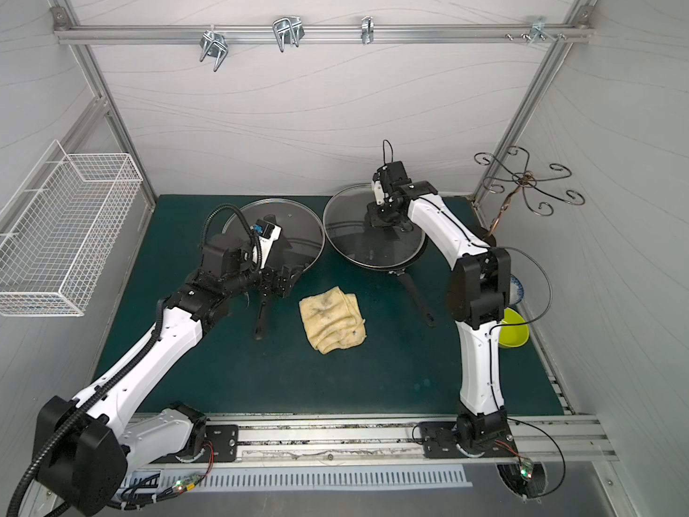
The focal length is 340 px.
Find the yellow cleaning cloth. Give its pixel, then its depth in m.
(333, 320), 0.922 m
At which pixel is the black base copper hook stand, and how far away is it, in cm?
(519, 177), 84.5 cm
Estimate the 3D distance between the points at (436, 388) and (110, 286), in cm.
94.4
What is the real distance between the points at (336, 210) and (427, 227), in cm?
42.8
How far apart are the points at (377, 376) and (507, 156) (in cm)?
81.4
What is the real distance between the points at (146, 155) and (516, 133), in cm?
116.0
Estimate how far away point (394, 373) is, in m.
0.858
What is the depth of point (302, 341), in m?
0.904
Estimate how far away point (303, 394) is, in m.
0.824
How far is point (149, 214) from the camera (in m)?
1.243
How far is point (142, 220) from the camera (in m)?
1.209
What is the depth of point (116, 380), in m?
0.434
